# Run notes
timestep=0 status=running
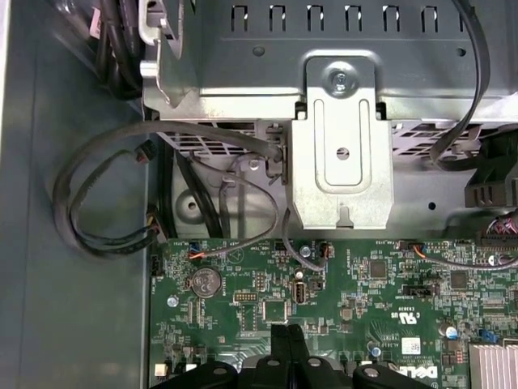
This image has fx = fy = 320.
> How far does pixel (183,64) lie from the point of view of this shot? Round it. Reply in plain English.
About 0.12 m from the camera.
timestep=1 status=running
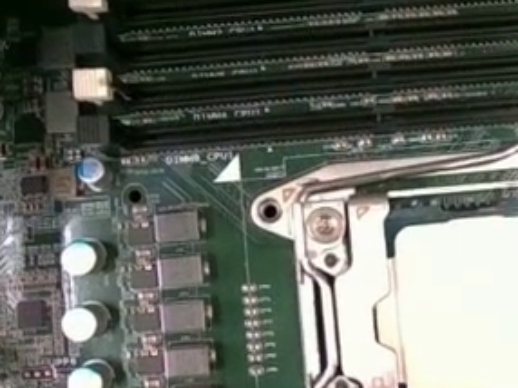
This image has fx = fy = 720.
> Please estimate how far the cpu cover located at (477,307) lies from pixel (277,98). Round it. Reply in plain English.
Roughly 0.07 m.
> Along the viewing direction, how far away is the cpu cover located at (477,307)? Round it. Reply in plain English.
About 0.16 m from the camera.
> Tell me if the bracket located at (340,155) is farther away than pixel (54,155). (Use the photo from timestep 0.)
yes
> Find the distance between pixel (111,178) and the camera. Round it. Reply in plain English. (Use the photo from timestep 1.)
Looks like 0.17 m.
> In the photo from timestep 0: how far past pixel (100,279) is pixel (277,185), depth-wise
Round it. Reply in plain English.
Roughly 0.08 m.
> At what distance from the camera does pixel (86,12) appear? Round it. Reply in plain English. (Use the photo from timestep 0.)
0.14 m from the camera.
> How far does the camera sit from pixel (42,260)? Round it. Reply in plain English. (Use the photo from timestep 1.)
I'd estimate 0.18 m.
